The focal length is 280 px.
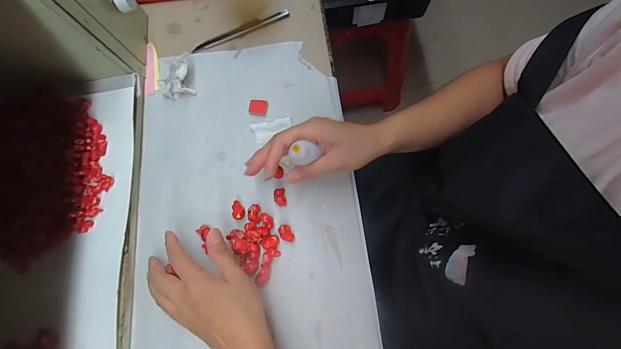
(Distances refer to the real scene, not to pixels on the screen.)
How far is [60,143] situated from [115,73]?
0.354ft

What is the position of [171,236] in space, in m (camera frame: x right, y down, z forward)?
(-0.146, 0.065, 0.300)

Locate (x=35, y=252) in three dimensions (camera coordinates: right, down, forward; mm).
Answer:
(-303, 86, 313)

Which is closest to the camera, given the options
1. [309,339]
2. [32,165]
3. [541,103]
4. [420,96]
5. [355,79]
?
[541,103]

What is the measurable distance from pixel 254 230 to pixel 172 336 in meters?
0.143

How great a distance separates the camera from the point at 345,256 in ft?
1.019

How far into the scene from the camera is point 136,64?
1.220 ft

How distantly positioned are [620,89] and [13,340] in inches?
22.65

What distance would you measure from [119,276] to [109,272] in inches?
0.63

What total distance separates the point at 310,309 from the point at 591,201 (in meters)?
0.250

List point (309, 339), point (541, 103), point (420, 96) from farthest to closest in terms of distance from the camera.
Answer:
1. point (420, 96)
2. point (309, 339)
3. point (541, 103)

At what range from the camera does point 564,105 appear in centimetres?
23.1

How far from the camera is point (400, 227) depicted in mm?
375

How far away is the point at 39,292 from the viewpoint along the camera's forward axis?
30.7cm

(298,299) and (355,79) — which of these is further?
(355,79)

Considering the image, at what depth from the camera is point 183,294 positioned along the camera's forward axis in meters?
0.265

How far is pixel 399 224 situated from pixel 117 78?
41.3 centimetres

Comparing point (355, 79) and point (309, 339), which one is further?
point (355, 79)

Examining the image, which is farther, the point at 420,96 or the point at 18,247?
the point at 420,96

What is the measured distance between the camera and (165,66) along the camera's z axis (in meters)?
0.364

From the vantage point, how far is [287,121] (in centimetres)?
35.2

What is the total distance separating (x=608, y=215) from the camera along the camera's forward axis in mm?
173

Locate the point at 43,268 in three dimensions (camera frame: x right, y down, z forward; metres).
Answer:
(-0.292, 0.103, 0.311)
